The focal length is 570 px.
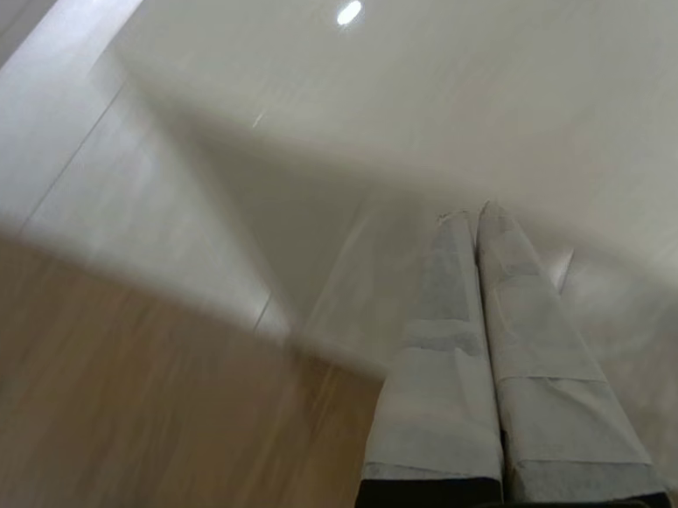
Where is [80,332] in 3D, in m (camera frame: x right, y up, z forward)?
(-0.504, -0.157, 1.208)

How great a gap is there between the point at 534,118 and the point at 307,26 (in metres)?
0.205

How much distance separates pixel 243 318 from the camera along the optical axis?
119.2 centimetres

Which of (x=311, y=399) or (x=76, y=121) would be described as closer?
(x=311, y=399)

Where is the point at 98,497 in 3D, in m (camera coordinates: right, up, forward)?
(-0.434, -0.447, 1.103)

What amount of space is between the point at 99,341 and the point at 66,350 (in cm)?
6.1

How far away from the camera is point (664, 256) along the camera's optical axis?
0.387 m

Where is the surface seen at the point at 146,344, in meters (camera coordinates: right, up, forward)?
(-0.378, -0.181, 1.197)

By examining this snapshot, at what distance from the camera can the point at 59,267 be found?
1.277 m

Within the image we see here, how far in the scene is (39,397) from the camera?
115.4 centimetres

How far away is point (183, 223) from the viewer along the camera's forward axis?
50.60 inches

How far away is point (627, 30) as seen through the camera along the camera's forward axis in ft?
1.522

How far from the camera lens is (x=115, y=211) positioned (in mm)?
1328

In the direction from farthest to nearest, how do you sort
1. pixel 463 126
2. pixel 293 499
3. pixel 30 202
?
pixel 30 202
pixel 293 499
pixel 463 126

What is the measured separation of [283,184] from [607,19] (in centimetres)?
31.3

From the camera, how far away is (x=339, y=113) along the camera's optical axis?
0.457 metres

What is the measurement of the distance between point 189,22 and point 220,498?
88.4 centimetres

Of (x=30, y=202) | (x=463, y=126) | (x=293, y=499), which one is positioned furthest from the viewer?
(x=30, y=202)

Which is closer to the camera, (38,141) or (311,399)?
(311,399)

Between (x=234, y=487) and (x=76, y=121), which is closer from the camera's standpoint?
(x=234, y=487)

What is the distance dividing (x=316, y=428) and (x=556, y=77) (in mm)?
846

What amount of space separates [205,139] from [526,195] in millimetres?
251

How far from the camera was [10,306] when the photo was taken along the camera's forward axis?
1.237 meters
